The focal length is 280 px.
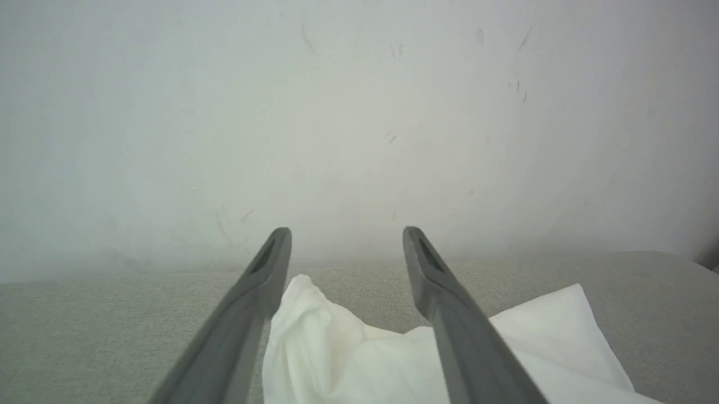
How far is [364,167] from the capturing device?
0.366 metres

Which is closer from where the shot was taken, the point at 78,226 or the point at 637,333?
the point at 637,333

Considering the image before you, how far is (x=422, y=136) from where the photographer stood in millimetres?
351

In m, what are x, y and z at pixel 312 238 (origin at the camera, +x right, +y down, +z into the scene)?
(-0.068, 0.064, 0.422)

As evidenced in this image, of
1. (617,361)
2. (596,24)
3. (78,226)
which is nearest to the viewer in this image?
(617,361)

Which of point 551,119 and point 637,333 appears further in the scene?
point 551,119

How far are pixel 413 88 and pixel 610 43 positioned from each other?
0.800ft

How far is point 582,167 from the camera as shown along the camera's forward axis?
1.328 ft

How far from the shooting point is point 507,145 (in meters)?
0.370

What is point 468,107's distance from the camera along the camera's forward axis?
13.20 inches

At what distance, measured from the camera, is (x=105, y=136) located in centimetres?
30.8

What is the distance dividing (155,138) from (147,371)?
243 millimetres

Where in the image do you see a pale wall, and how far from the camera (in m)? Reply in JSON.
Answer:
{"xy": [359, 112], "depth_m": 0.325}

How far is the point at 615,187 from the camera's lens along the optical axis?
434mm

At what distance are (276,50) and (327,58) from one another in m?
0.053

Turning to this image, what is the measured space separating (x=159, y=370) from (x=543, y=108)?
18.90 inches

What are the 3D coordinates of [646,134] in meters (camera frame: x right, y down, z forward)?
(0.427, -0.091, 0.385)

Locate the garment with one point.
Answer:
[337, 348]

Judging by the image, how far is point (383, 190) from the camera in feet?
1.278
